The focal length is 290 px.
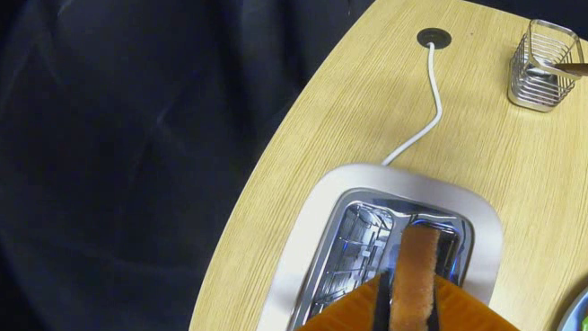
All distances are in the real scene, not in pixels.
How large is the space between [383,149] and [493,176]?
145 mm

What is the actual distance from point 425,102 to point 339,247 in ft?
0.936

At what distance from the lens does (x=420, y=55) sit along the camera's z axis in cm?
39.8

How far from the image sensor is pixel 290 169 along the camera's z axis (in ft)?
1.315

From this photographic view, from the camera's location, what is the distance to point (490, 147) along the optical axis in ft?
1.008

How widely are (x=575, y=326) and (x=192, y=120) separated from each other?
840mm

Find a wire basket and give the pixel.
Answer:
(542, 67)

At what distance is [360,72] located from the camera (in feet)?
1.389

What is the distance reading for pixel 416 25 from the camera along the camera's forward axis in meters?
0.426

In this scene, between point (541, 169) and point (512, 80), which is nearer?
point (541, 169)

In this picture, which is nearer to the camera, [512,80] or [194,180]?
[512,80]

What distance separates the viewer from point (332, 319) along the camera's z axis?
10.2cm

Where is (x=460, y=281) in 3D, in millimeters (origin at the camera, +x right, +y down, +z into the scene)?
(88, 78, 136)

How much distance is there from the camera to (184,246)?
73.4 cm

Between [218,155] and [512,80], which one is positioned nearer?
[512,80]

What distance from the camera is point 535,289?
0.730ft

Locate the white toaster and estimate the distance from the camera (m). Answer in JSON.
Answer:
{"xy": [307, 230], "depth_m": 0.190}

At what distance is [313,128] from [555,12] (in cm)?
59.2

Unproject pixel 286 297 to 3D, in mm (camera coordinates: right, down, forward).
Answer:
(-12, 98, 179)
